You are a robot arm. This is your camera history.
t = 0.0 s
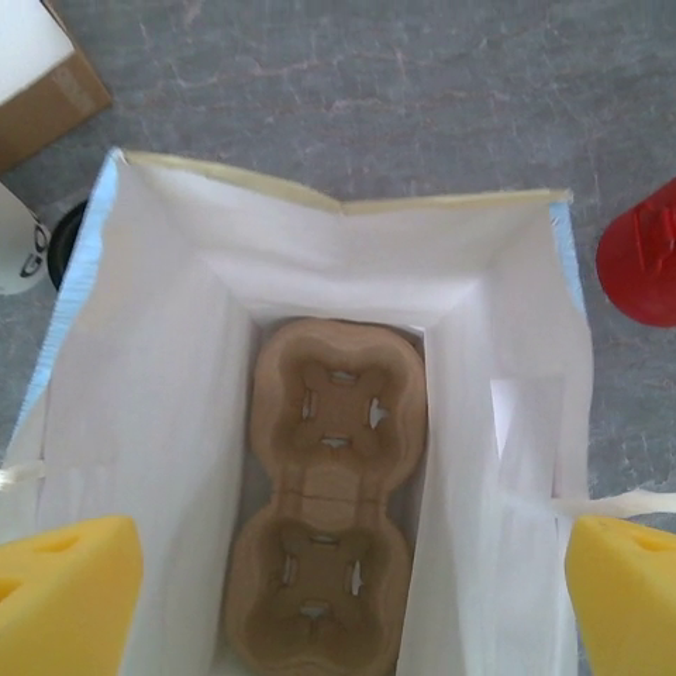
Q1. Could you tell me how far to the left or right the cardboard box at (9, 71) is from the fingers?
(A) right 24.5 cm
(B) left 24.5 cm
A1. B

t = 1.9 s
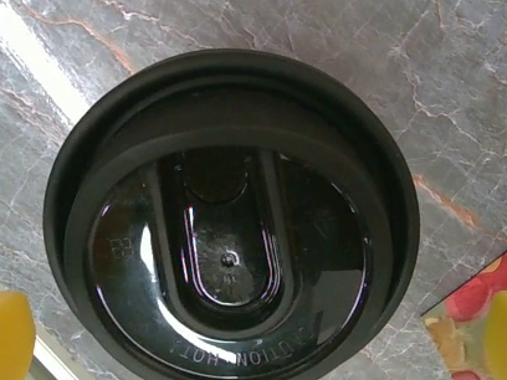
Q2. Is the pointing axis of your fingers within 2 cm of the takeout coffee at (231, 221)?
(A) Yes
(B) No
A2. A

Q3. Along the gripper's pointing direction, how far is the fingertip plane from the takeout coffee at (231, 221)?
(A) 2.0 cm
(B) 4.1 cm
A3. A

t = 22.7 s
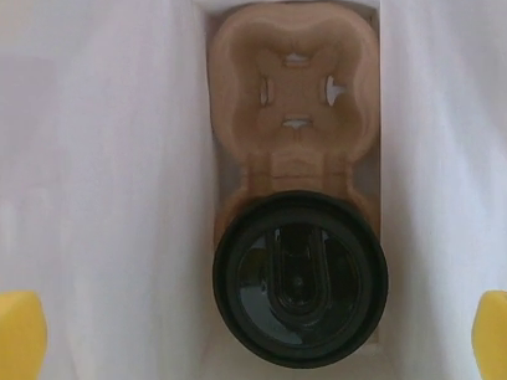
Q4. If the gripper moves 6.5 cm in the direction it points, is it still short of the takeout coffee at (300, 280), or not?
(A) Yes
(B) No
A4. A

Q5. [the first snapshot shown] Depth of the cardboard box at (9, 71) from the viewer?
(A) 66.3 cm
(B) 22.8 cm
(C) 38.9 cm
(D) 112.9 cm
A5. C

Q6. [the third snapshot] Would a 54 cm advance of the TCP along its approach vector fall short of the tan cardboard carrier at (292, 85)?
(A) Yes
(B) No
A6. B

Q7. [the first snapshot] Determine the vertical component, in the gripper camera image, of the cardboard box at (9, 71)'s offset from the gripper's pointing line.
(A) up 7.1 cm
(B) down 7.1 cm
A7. A

